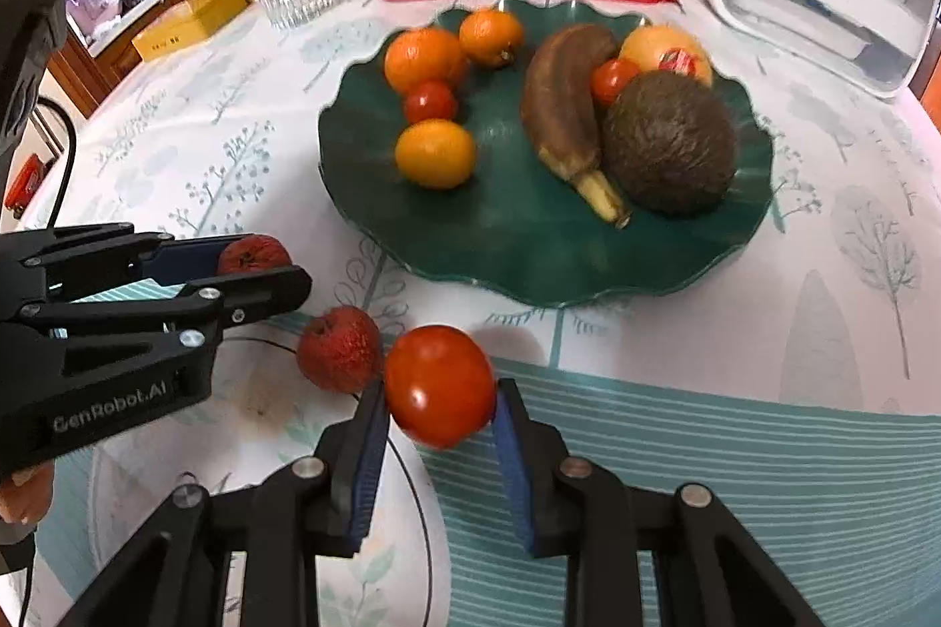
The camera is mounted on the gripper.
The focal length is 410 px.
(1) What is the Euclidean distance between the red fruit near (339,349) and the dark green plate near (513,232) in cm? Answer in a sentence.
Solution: That's roughly 8.6 centimetres.
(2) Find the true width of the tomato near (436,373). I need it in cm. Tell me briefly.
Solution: roughly 3.2 centimetres
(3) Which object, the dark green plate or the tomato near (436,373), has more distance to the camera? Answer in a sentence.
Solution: The dark green plate is further.
